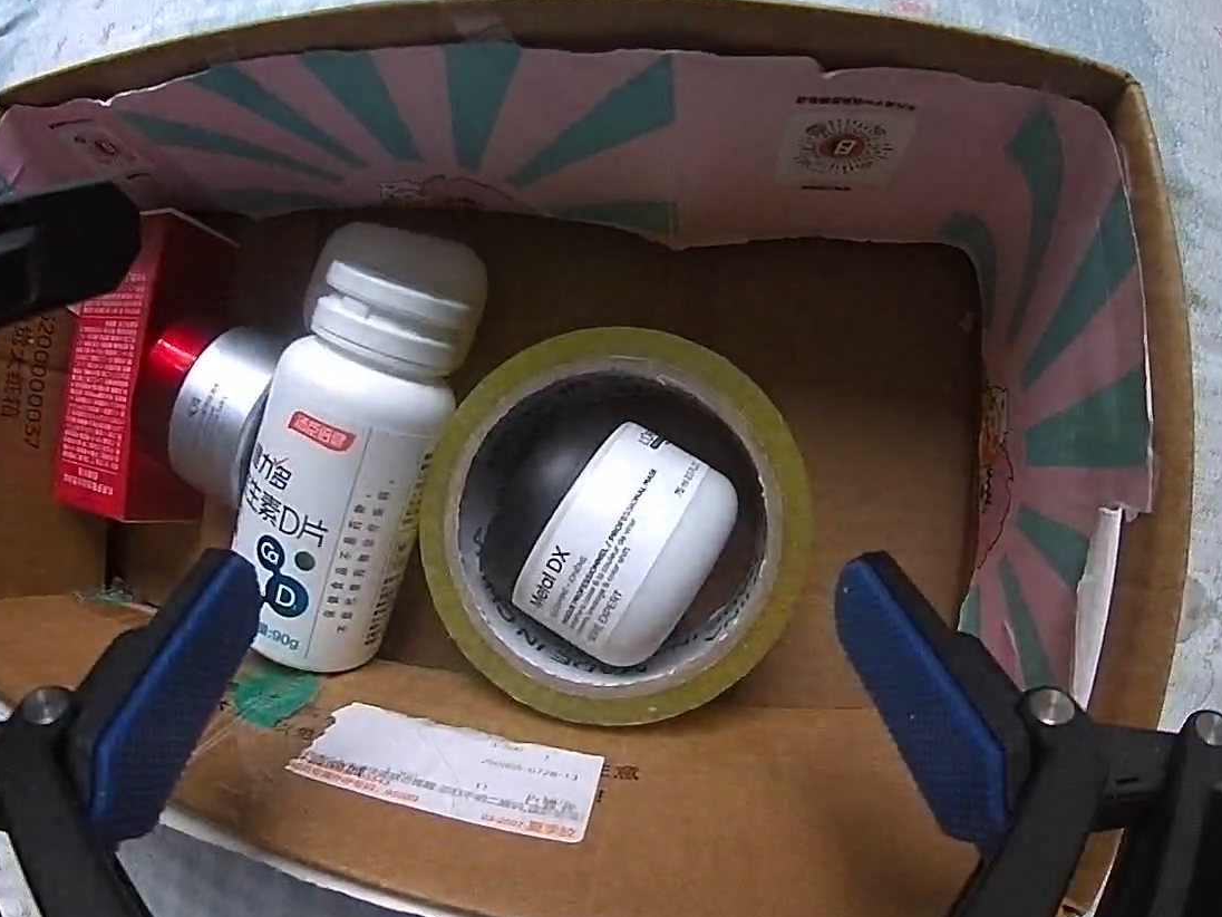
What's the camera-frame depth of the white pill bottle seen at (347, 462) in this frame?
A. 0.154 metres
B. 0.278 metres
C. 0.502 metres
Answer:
A
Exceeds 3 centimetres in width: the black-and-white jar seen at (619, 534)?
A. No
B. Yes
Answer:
B
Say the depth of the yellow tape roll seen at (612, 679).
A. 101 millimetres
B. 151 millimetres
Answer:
B
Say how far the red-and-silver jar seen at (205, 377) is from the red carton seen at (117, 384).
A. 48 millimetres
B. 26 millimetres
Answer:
A
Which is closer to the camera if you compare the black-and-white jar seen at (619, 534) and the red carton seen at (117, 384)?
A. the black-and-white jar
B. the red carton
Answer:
A
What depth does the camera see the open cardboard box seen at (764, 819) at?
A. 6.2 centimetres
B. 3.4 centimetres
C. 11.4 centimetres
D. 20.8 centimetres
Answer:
C
